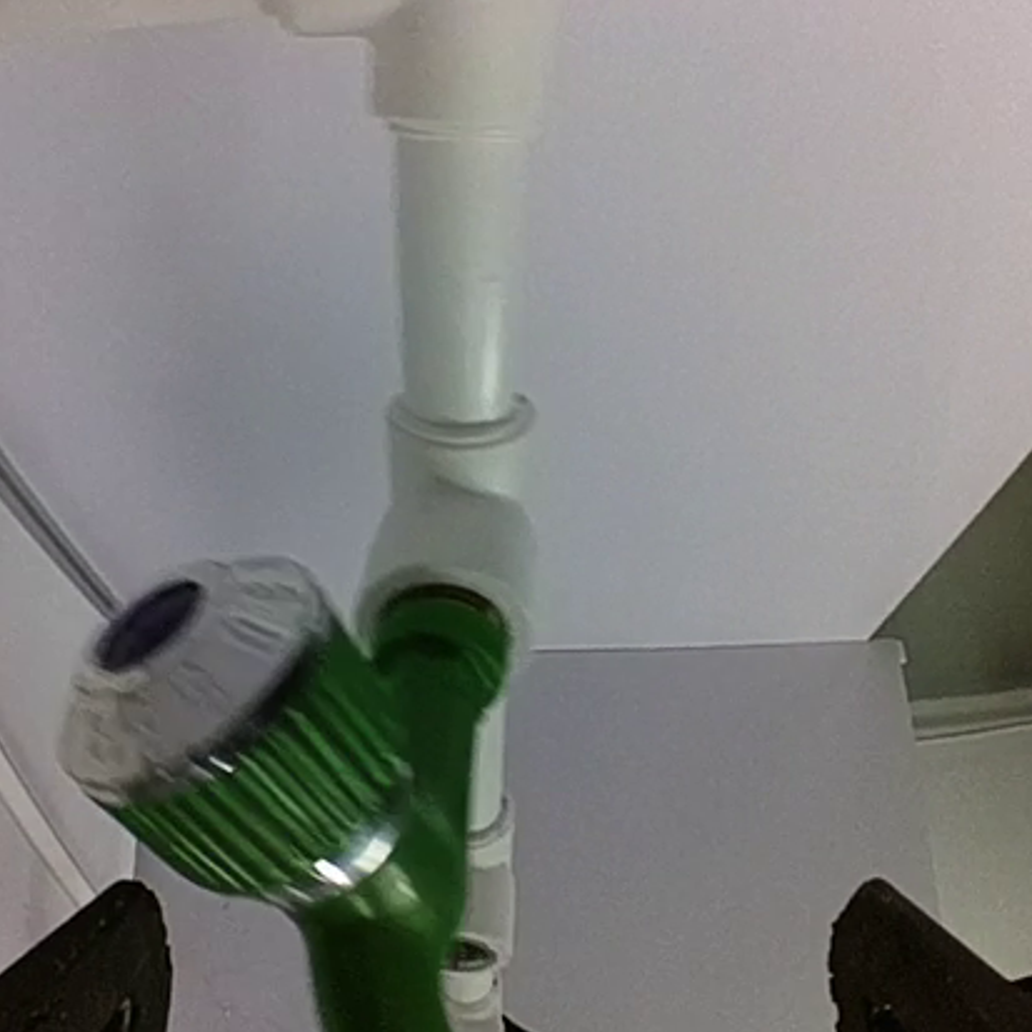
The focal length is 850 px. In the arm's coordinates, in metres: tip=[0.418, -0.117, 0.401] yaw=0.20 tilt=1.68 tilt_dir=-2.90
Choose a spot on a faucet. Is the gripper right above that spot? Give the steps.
Faucet: at (268, 763)
Spot straight below the gripper: (312, 936)
Error right in the image ≈ -0.004 m
Error up in the image ≈ -0.025 m, ignoring height (the point only appears above the landing spot because of the viewpoint)
Image right, in the arm's axes = (cos(yaw), sin(yaw)) = (cos(0.20), sin(0.20)) = (0.980, 0.199)
Image up, in the arm's axes = (-sin(yaw), cos(yaw)) = (-0.199, 0.980)
Move = error right × image right + error up × image up = -0.004 × (0.980, 0.199) + (-0.025) × (-0.199, 0.980) = (0.001, -0.025) m
New position = tip + move = (0.418, -0.117) + (0.001, -0.025) = (0.419, -0.142) m
Distance to move = √(0.001² + (-0.025)²) = 0.025 m
Lined up (within 0.02 m)? 0.025 ≥ 0.02, so no
